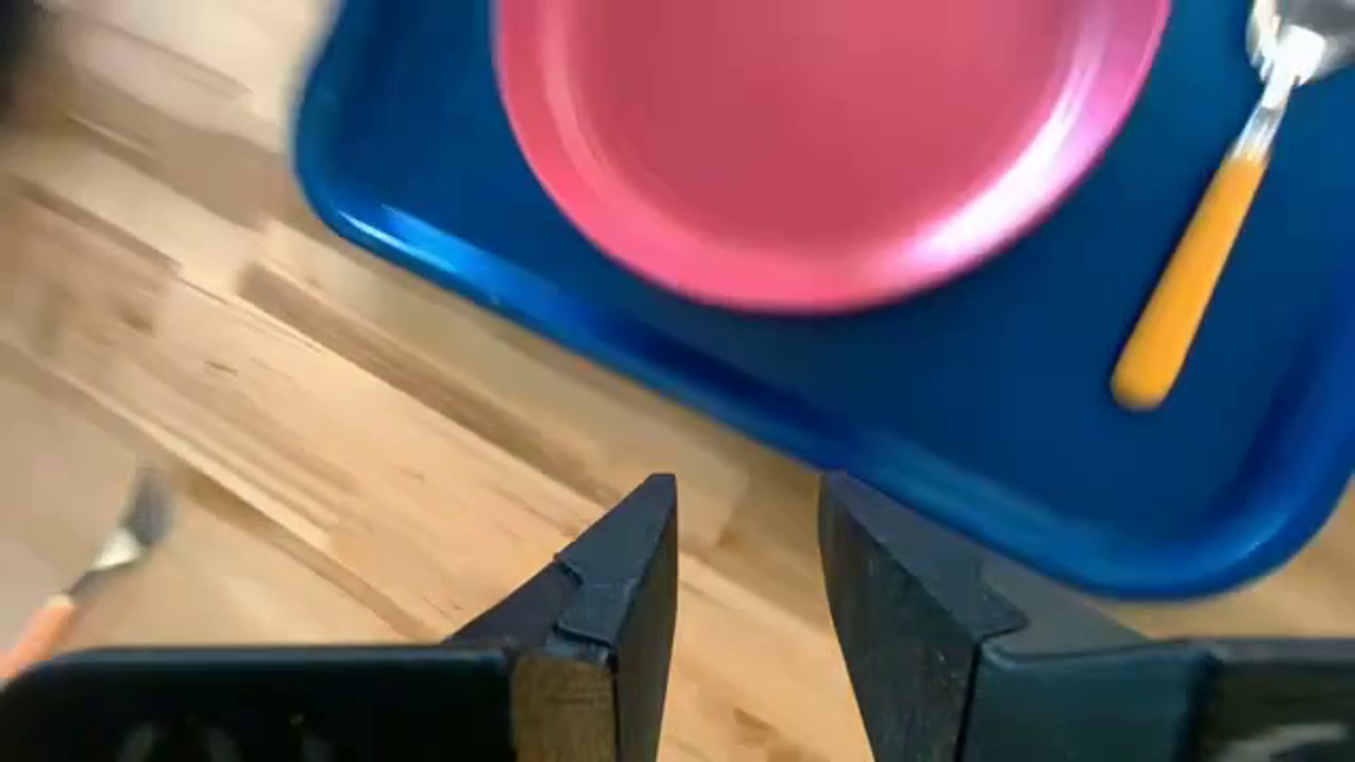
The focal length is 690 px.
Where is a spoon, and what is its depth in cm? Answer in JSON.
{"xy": [1315, 45], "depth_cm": 24.4}
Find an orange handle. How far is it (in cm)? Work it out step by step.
Position in the image: (1169, 324)
Endpoints: (1129, 407), (1254, 157)
Span in pixels = sqrt((1254 - 1129)^2 + (407 - 157)^2) = 280 px
Real span ≈ 10.0 cm
Distance = focal length * real span / span in pixels = 690 * 10.0 / 280 = 24.6 cm
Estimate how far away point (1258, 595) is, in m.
0.25
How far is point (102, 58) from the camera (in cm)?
38.7
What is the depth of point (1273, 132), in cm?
24.9
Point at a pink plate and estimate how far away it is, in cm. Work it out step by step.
Position in the image: (801, 151)
Endpoints: (528, 156), (1097, 156)
Span in pixels = 1097 - 528 = 569 px
Real span ≈ 21.1 cm
Distance = focal length * real span / span in pixels = 690 * 21.1 / 569 = 25.6 cm
